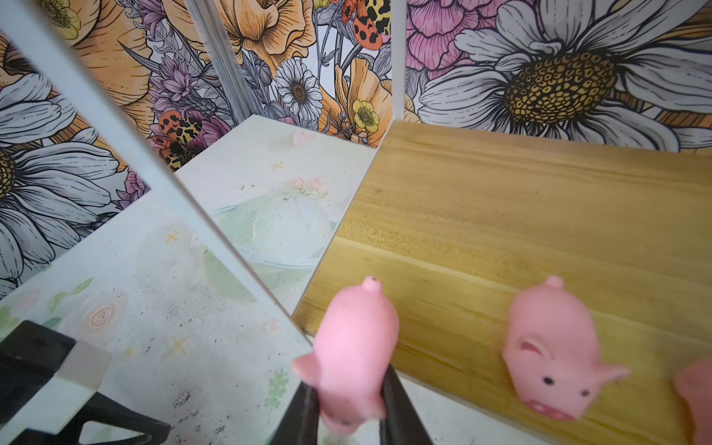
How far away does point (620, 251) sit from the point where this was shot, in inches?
5.4
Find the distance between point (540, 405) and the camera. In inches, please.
3.7
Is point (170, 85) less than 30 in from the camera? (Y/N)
Y
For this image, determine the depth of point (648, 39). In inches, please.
9.6
